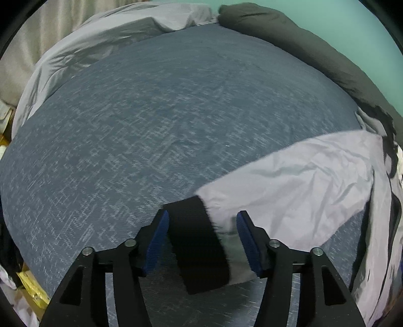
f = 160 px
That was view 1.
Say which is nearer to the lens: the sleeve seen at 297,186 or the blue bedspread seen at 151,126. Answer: The sleeve
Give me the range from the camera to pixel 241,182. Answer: About 0.166 metres
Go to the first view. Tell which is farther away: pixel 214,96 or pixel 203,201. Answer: Pixel 214,96
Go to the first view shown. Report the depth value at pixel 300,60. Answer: About 0.505 metres
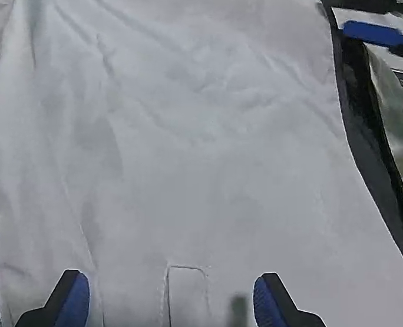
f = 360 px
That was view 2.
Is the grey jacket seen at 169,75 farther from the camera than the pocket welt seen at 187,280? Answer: Yes
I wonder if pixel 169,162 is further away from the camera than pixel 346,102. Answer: No
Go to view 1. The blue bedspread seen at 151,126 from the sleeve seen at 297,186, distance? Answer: About 0.203 metres
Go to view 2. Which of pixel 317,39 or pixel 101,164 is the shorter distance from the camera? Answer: Pixel 101,164
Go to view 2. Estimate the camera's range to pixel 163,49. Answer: About 0.206 metres
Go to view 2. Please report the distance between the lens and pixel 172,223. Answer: About 0.155 metres
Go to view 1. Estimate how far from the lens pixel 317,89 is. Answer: About 0.364 metres
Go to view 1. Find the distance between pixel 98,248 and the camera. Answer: About 0.118 metres
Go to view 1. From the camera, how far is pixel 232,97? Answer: About 0.250 metres
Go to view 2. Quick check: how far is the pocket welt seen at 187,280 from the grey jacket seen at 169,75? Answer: About 0.112 metres
